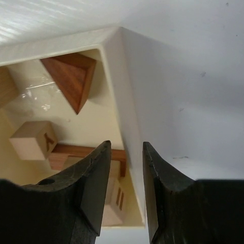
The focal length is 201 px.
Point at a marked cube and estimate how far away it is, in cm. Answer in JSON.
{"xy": [32, 140], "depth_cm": 19.5}
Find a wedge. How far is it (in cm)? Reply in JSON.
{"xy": [70, 76], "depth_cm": 15.8}
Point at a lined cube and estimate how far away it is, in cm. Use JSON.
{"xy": [115, 201], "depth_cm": 18.1}
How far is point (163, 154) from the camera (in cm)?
23.5
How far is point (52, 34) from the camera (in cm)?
17.1
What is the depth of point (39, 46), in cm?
15.2
